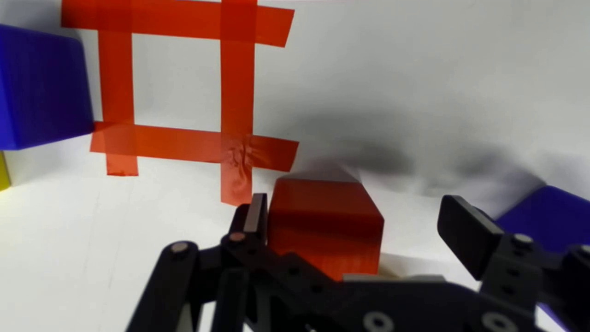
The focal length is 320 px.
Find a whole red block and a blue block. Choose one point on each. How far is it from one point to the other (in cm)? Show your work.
Whole red block: at (325, 224), depth: about 13.7 cm
Blue block: at (46, 87), depth: about 14.3 cm
Gap across the image: about 14.0 cm
Depth gap = 14.3 - 13.7 = 0.6 cm
Distance = sqrt(gap across the image^2 + depth gap^2) = sqrt(14.0^2 + 0.6^2) = 14.0 cm
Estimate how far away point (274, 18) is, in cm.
16.0
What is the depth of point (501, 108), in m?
0.167
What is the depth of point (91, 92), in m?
0.173
